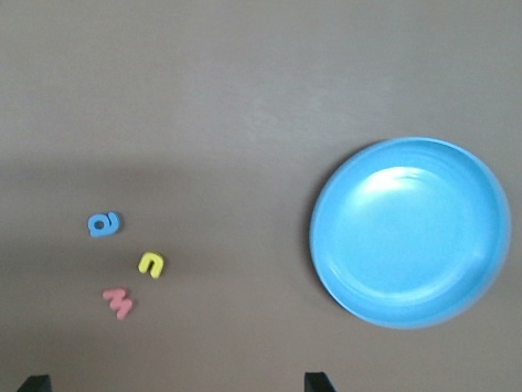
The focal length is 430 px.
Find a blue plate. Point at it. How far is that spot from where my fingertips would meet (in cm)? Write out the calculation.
Where the fingertips would meet: pixel (179, 379), depth ≈ 16.4 cm
Blue plate: pixel (409, 224), depth ≈ 44.7 cm
Ahead = object depth - fingertip depth = 44.7 - 16.4 = 28.3 cm
Right of the fingertips ≈ 22.4 cm
Down from the fingertips ≈ -5.9 cm
Total distance = sqrt(ahead^2 + right^2 + down^2) = sqrt(28.3^2 + 22.4^2 + (-5.9)^2) = 36.6 cm
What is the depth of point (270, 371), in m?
0.488
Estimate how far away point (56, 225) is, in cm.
46.7
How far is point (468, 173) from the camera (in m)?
0.426
